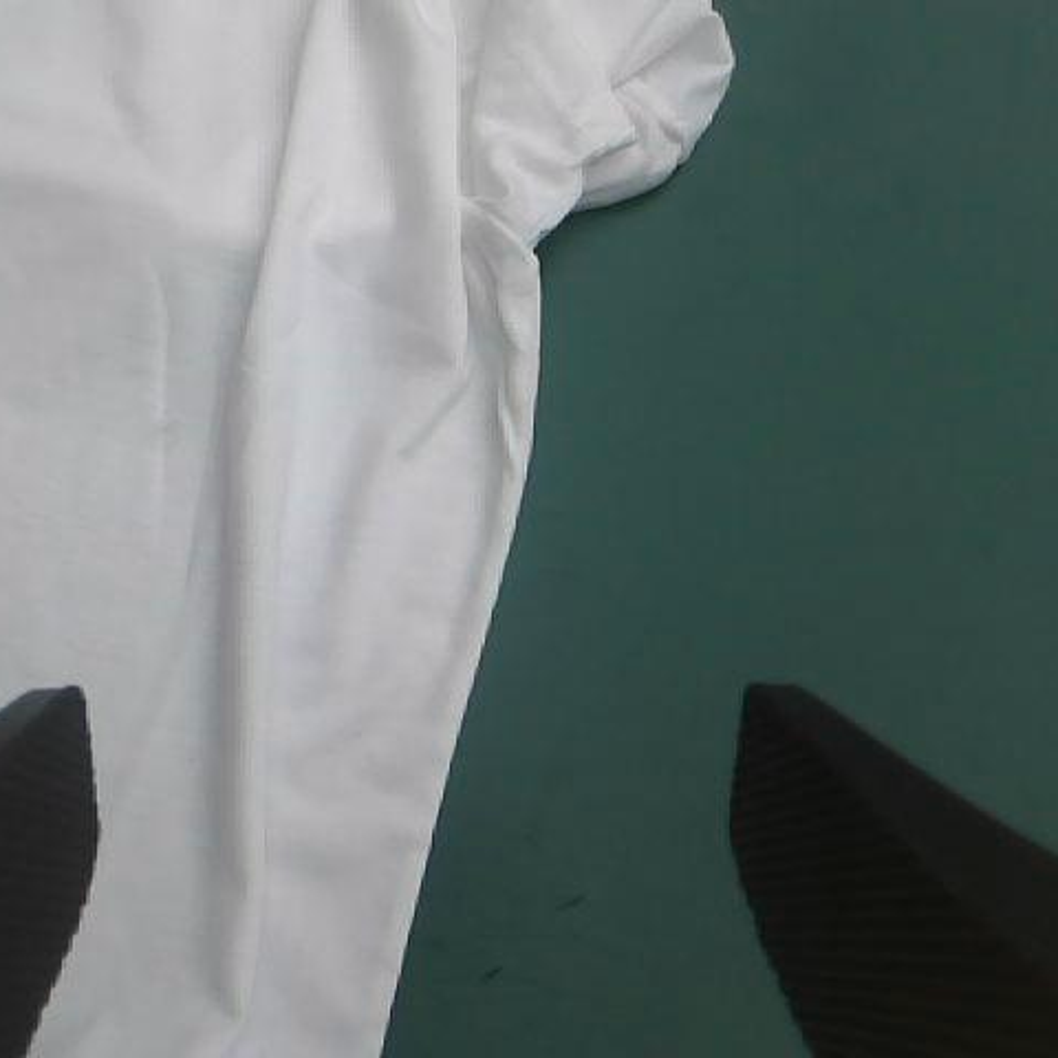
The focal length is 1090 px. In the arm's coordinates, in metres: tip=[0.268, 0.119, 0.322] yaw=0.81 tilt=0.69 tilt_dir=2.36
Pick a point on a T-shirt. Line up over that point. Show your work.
T-shirt: at (115, 318)
Going straight down, the gripper lands at: (377, 819)
Offset right in the picture ≈ -0.098 m
Offset up in the picture ≈ 0.169 m
Picture right, in the arm's axes = (cos(yaw), sin(yaw)) = (cos(0.81), sin(0.81)) = (0.689, 0.724)
Picture up, in the arm's axes = (-sin(yaw), cos(yaw)) = (-0.724, 0.689)
Move = offset right · picture right + offset up · picture up = -0.098 · (0.689, 0.724) + 0.169 · (-0.724, 0.689) = (-0.190, 0.045) m
New position = tip + move = (0.268, 0.119) + (-0.190, 0.045) = (0.078, 0.164) m
Distance to move = √((-0.190)² + 0.045²) = 0.195 m
Lined up already (within 0.02 m)? 0.195 ≥ 0.02, so no
